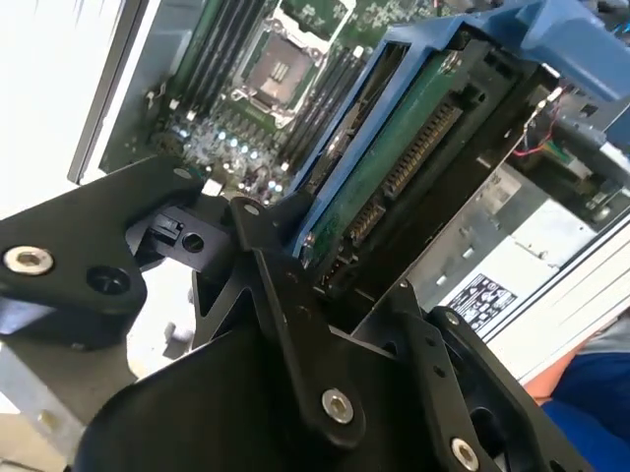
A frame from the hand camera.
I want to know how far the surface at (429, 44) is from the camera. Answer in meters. Approx. 0.102 m.
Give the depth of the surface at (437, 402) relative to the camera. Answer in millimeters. Approx. 74 mm.
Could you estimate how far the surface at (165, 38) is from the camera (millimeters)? Approx. 338 mm.
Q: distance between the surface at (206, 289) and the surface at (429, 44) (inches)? Approx. 3.5 in.
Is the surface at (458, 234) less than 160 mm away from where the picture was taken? No.
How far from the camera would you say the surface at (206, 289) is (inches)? Approx. 4.0 in.
